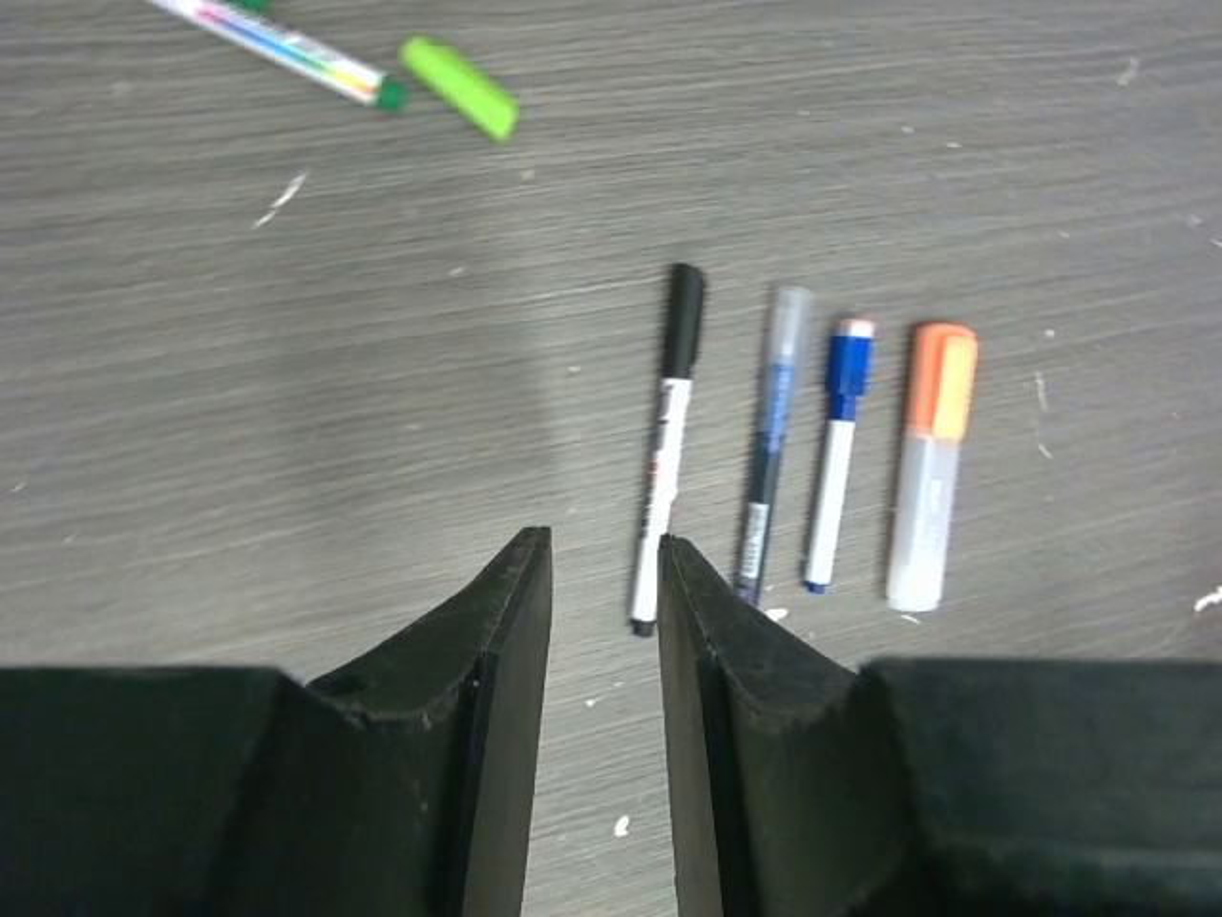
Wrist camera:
the orange marker width estimate:
0.8 inches
more distant of the light green cap at <434, 65> / the blue pen at <791, 304>:
the blue pen
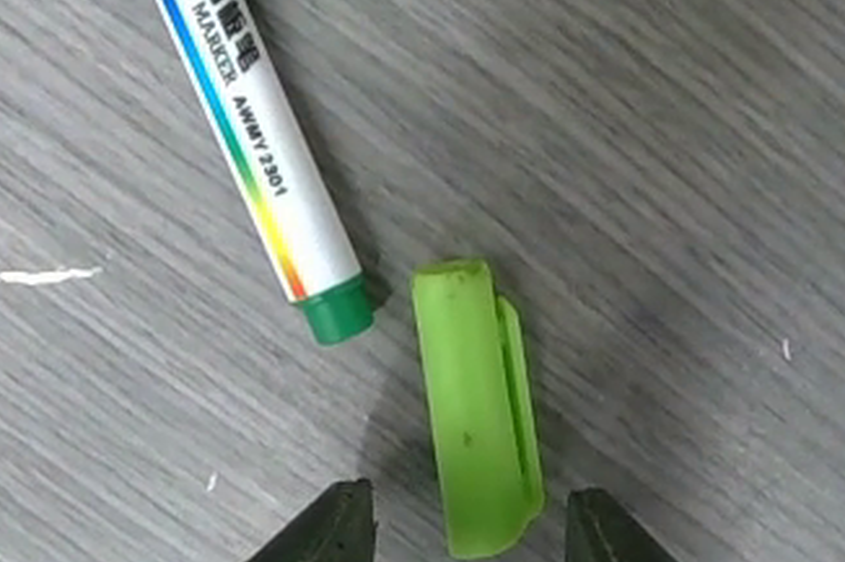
the light green cap at <480, 405> width estimate:
0.5 inches
